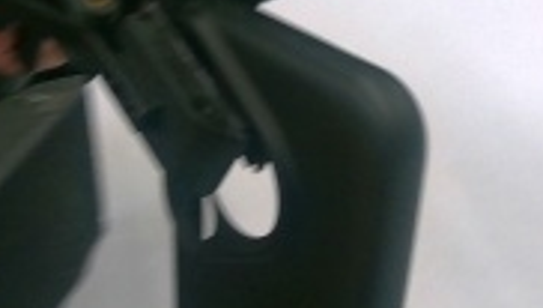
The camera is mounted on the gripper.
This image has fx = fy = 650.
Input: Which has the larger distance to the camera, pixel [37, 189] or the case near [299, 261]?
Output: case near [299, 261]
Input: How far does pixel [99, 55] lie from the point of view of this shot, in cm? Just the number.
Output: 15.1
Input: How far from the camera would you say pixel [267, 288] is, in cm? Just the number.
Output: 14.5
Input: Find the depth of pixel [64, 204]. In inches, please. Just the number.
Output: 3.4
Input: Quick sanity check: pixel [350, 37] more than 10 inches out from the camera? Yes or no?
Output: Yes
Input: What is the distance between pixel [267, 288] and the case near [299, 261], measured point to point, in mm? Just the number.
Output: 16
